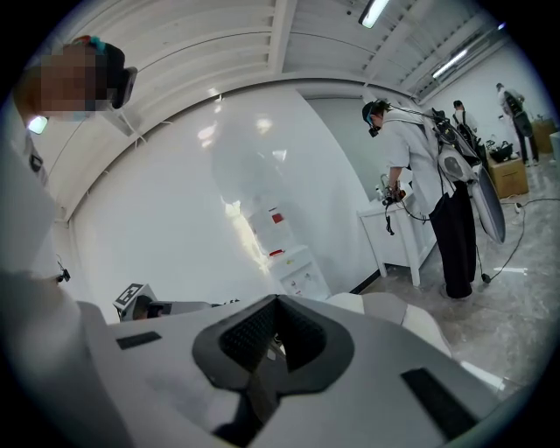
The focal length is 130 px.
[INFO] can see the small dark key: No
